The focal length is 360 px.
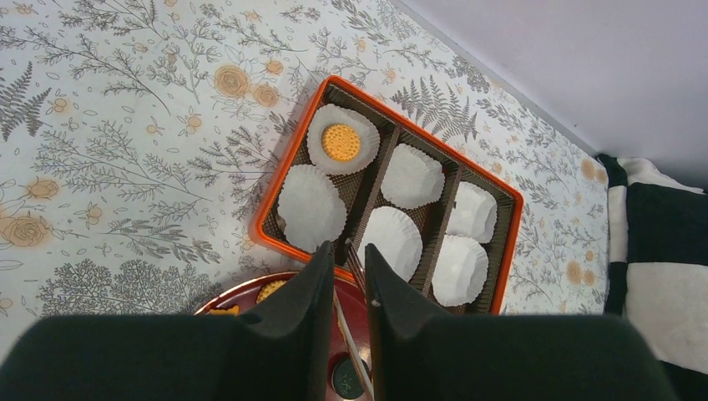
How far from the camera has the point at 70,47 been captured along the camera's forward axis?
348 millimetres

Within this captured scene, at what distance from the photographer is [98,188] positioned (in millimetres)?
340

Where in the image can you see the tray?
[293,158]

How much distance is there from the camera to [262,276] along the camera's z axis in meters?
0.393

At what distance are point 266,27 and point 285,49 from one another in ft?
0.109

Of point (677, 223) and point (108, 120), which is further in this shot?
point (677, 223)

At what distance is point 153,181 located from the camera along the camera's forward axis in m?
0.361

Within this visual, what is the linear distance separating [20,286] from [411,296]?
1.230ft

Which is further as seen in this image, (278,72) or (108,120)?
(278,72)

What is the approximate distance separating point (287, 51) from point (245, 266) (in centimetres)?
26.6

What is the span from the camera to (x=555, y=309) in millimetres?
581

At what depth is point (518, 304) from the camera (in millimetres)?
547

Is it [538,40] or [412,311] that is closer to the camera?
[412,311]

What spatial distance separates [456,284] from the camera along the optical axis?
0.491 m

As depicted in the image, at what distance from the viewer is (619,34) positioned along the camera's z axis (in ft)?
1.577

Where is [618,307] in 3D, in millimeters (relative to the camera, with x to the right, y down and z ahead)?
(463, 181, 626)

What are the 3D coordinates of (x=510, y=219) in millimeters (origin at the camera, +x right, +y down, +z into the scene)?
(217, 21, 502)

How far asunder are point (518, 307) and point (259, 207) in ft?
1.374
